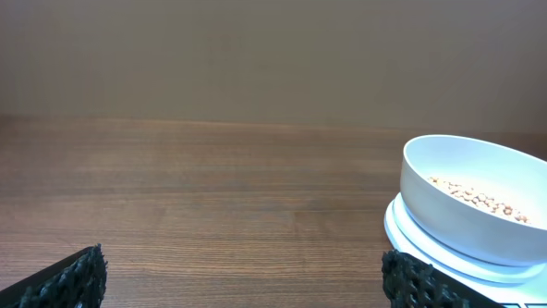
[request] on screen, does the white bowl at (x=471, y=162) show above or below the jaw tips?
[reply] Above.
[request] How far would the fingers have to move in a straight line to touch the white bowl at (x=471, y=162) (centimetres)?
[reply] 38.6 cm.
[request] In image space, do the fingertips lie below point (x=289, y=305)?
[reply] Nope.
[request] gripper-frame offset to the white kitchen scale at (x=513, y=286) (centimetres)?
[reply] Right 24.1 cm, then down 15.4 cm, then forward 12.4 cm.
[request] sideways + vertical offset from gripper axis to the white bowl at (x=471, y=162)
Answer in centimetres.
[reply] Right 27.1 cm, then down 9.3 cm.
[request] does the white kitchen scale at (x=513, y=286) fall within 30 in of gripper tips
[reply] Yep.
